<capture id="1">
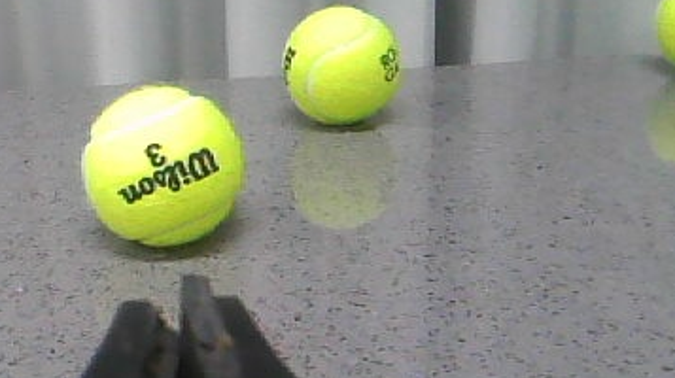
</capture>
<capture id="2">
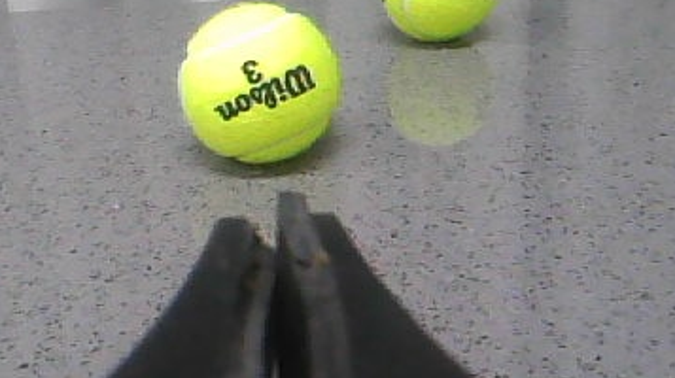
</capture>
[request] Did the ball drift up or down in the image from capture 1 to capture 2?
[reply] Up
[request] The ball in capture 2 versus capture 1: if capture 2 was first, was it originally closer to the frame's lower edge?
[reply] No
